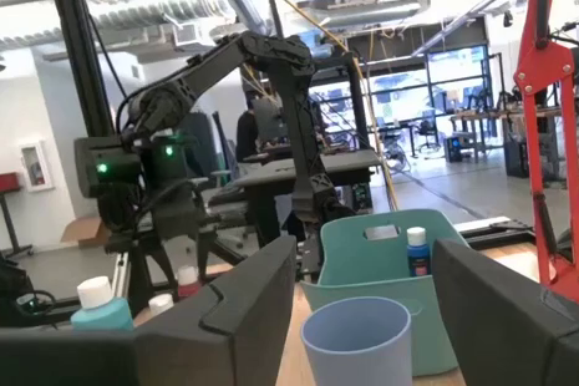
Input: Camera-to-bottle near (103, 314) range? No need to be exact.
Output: That's 38 centimetres.
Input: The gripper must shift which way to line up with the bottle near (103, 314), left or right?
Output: Left, judging by the image.
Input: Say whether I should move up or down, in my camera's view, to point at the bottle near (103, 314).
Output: Shift down.
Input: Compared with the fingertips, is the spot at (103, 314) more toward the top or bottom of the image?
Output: The spot at (103, 314) is nearer the bottom of the image than the fingertips.
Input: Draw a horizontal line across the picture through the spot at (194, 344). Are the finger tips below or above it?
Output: The finger tips appear above the spot at (194, 344) in the picture.
